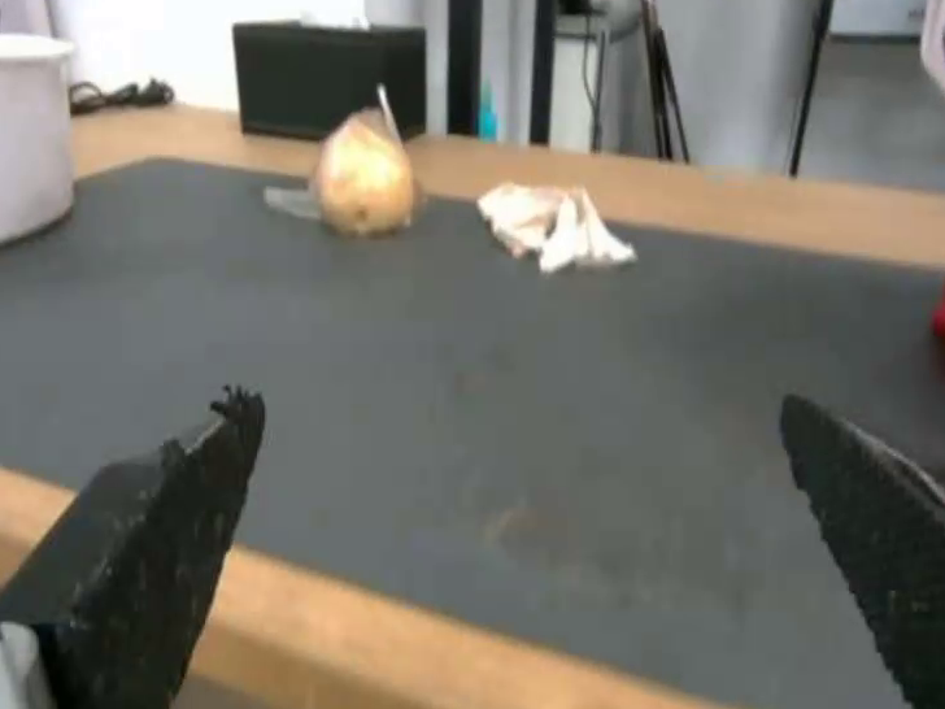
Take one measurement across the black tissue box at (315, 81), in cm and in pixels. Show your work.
Physical size ≈ 23.7 cm
Opposite edges: (236, 81), (425, 81)
Size in pixels = 425 - 236 = 189 px
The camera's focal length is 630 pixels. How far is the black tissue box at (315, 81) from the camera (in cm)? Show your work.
Depth = focal length · physical size / size in pixels = 630 · 23.7 / 189 = 79.0 cm
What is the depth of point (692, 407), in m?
0.31
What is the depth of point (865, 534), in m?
0.10
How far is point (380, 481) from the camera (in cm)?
26.3
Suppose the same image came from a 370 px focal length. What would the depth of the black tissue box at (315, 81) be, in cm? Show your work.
Depth = focal length · physical size / size in pixels = 370 · 23.7 / 189 = 46.4 cm
